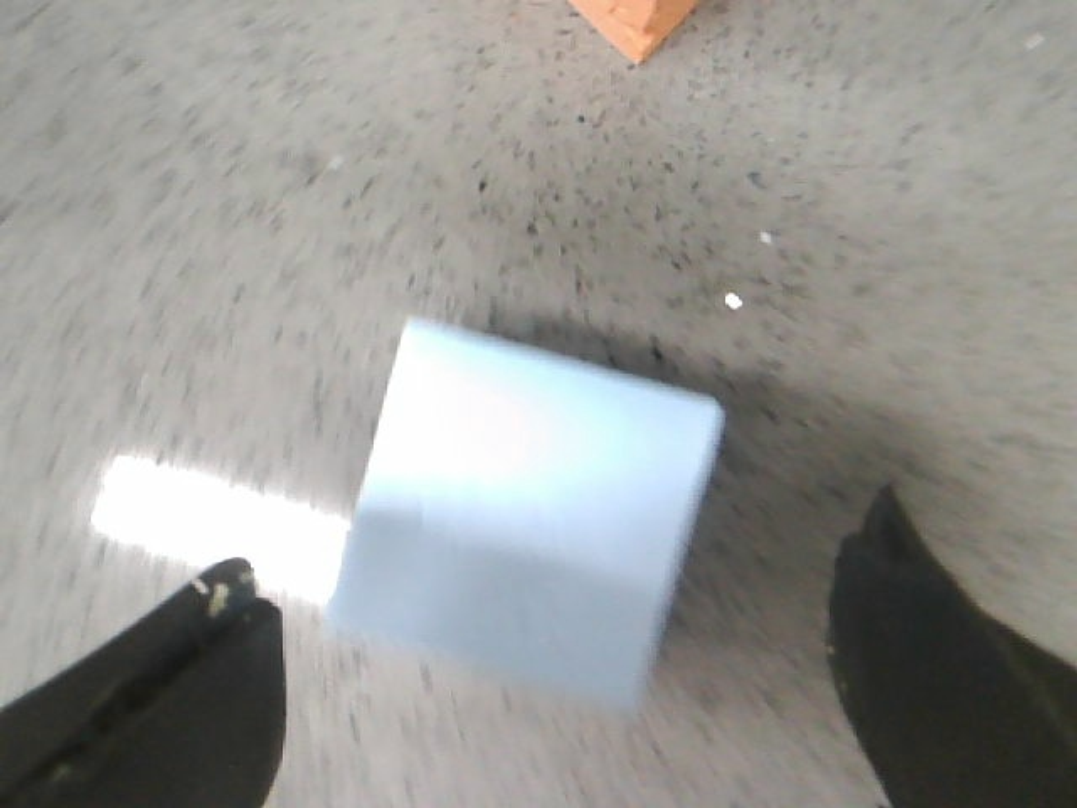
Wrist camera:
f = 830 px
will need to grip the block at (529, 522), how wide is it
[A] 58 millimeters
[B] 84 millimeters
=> [A]
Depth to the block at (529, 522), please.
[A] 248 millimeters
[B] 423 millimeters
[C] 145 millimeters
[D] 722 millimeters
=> [C]
